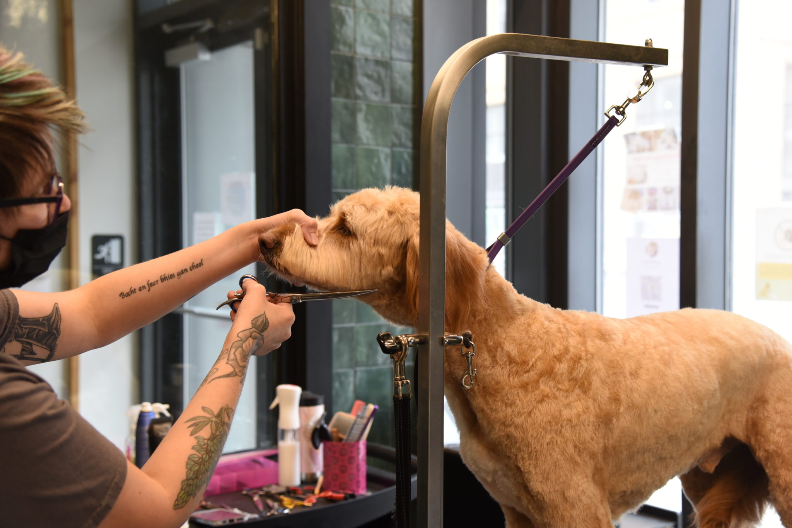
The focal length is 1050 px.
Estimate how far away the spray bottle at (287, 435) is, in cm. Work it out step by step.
Endpoints: (286, 384), (284, 486)
Real size ≈ 24.1 cm
Size in pixels = √((286 - 284)² + (486 - 384)²) = 102 px
Distance from the camera = focal length × real size / size in pixels = 1050 × 24.1 / 102 = 248.1 cm
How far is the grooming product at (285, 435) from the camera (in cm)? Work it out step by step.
Endpoints: (285, 384), (284, 486)
Real size ≈ 24.2 cm
Size in pixels = √((285 - 284)² + (486 - 384)²) = 102 px
Distance from the camera = focal length × real size / size in pixels = 1050 × 24.2 / 102 = 249.1 cm
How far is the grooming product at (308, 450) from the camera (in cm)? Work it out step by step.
Endpoints: (312, 392), (312, 481)
Real size ≈ 21.6 cm
Size in pixels = 481 - 392 = 89 px
Distance from the camera = focal length × real size / size in pixels = 1050 × 21.6 / 89 = 254.8 cm
